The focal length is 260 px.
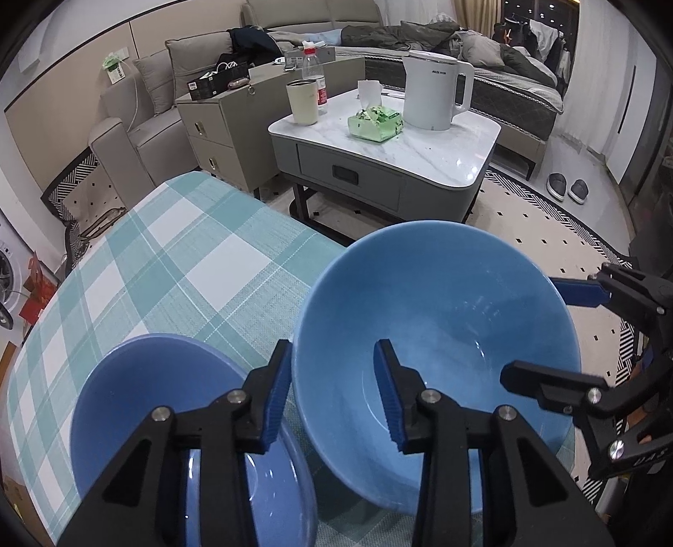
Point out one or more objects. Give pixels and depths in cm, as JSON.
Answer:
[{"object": "checked tablecloth", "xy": [175, 269], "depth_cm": 26.8}, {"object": "smaller blue bowl", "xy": [167, 396], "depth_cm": 13.6}, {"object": "large blue bowl", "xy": [439, 337], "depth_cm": 18.3}]

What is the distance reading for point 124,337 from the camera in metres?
0.217

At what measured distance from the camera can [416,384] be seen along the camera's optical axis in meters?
0.086

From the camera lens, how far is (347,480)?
3.17 inches

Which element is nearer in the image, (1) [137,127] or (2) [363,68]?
(2) [363,68]

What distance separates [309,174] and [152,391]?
67.1 centimetres

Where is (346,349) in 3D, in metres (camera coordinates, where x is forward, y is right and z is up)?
(0.155, 0.006, -0.046)

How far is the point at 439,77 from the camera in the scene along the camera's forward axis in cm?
49.3

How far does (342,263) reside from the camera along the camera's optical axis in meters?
0.147

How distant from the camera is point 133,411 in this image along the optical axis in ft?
0.405

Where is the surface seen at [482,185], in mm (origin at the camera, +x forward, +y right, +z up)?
(1044, 690, 420)

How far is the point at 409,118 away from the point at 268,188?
0.668 metres

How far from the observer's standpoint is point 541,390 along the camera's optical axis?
0.264ft

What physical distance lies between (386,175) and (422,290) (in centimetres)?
42.9

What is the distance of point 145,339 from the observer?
121mm

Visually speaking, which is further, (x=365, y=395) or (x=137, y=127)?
(x=137, y=127)

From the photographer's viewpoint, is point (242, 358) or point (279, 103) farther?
point (279, 103)

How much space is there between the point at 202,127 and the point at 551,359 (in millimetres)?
1061
